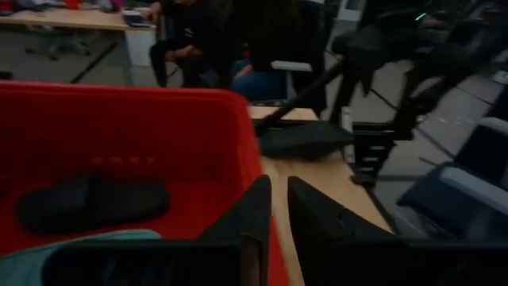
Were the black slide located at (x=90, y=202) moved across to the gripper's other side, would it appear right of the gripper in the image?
yes

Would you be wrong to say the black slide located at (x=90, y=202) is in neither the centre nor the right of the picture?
no

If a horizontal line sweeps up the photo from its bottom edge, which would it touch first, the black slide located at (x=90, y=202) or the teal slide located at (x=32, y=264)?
the teal slide

